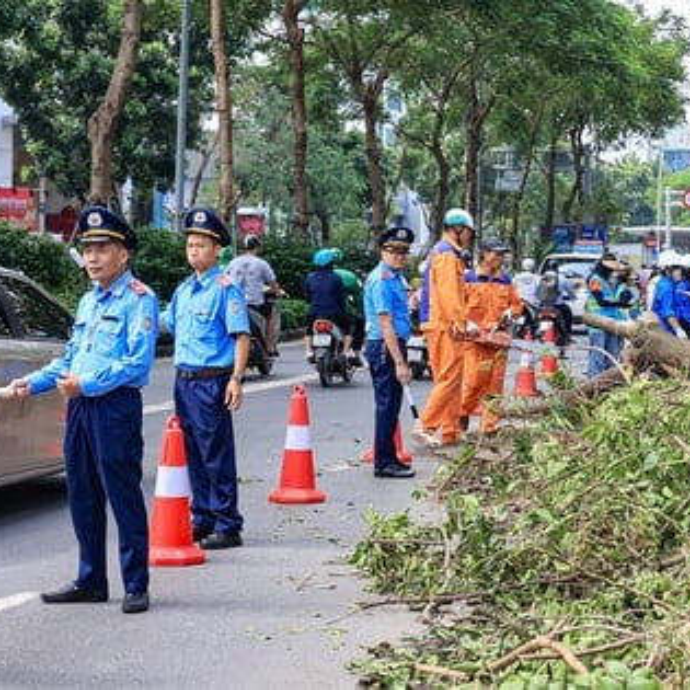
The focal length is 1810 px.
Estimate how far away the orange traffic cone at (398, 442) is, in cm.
1292.2
